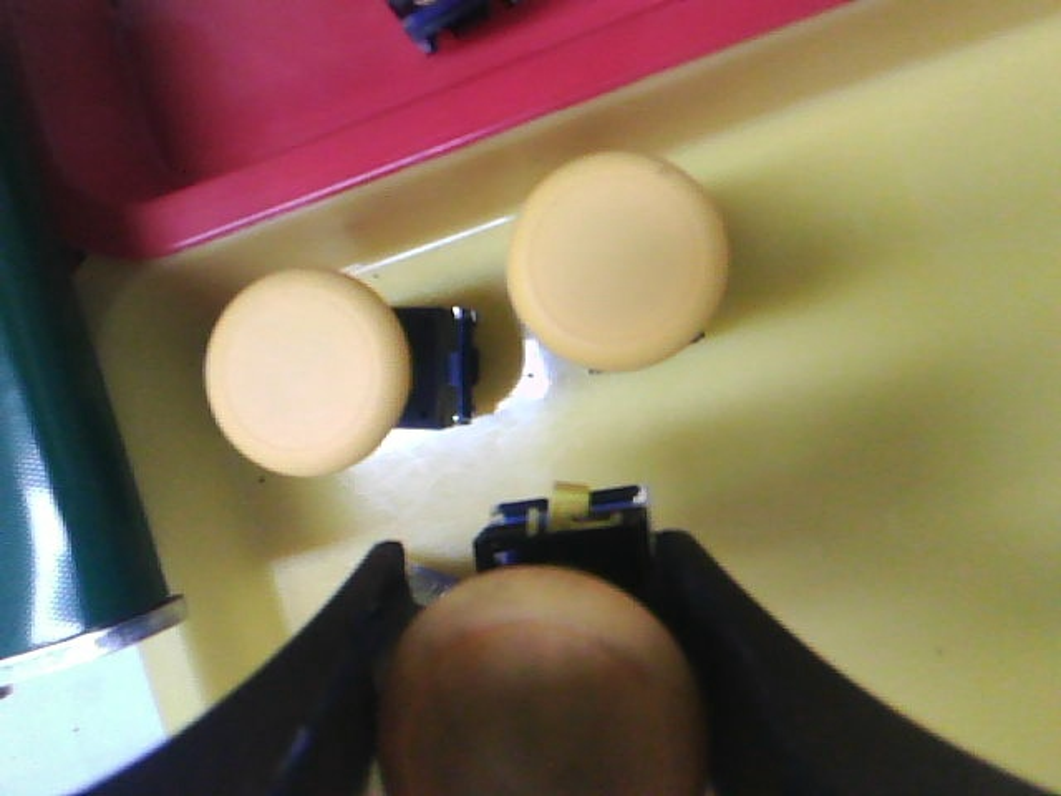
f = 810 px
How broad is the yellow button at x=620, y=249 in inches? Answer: 1.5
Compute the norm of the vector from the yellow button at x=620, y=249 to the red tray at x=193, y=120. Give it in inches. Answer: 6.0
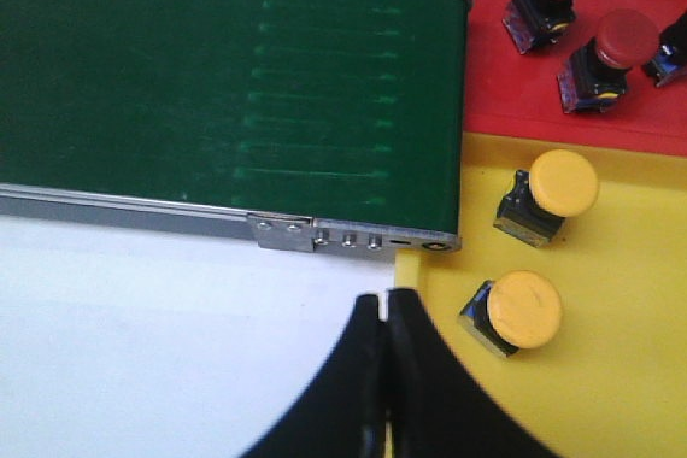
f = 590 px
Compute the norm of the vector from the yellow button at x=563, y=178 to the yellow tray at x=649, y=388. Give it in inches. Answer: 5.8
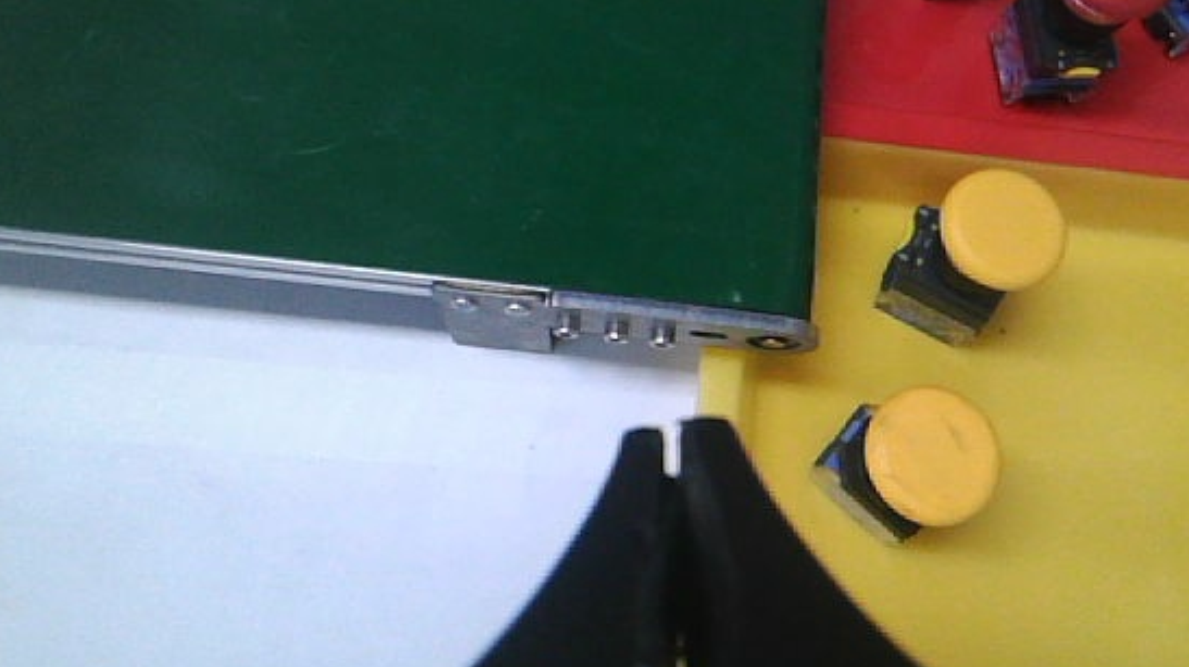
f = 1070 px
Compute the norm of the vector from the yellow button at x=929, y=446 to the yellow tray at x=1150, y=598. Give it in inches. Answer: 4.9
